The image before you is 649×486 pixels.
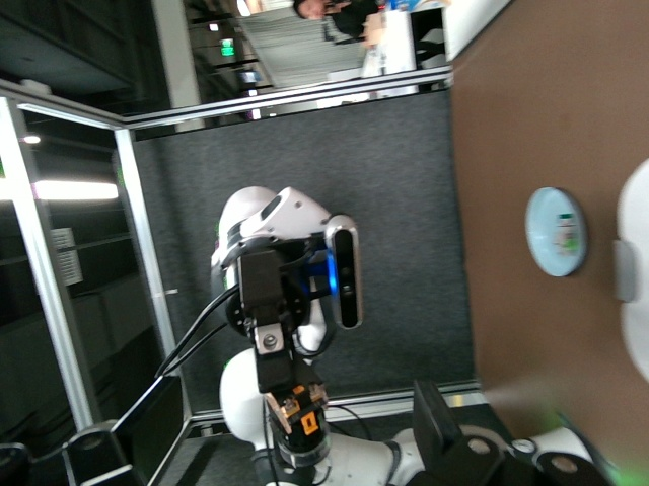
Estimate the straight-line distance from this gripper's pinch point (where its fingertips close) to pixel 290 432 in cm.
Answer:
13.6

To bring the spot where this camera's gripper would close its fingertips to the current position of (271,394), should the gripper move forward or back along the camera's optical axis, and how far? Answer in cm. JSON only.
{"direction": "forward", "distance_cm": 10.5}

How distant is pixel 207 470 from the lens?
1362 mm

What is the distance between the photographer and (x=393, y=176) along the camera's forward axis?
58.11 inches

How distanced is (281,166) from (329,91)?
1.072 feet

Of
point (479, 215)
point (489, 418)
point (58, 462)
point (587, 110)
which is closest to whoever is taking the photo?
point (58, 462)

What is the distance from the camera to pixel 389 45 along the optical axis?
243.1 centimetres

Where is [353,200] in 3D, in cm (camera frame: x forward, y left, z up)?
(150.2, -10.1, 16.8)

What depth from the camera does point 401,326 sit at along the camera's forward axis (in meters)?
1.552

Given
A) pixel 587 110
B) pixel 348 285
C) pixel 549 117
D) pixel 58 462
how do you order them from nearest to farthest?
pixel 58 462 → pixel 348 285 → pixel 587 110 → pixel 549 117

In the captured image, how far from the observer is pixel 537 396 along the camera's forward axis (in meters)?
1.011

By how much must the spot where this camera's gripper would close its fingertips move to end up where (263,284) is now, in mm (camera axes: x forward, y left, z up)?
(121, 35, 31)

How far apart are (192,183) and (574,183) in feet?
4.221

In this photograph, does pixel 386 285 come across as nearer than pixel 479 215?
No

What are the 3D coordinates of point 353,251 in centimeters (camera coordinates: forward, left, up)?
(34.9, -2.3, -0.6)

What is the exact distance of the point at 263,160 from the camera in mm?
1503

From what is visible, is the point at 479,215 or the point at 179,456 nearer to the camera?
the point at 479,215

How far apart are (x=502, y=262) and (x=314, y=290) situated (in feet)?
2.939

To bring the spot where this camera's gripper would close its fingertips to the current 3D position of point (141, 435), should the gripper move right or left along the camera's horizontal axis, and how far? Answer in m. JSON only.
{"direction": "left", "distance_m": 0.045}

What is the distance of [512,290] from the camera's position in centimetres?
107.7

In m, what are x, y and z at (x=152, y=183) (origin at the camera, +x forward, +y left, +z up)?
(1.551, 0.692, 0.243)

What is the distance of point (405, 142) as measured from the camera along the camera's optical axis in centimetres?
144.9

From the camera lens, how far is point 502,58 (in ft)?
3.095

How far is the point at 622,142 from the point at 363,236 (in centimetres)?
98.3

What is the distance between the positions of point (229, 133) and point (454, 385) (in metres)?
1.301

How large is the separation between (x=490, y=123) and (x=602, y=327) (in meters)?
0.609

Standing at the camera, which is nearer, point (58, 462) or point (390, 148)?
point (58, 462)
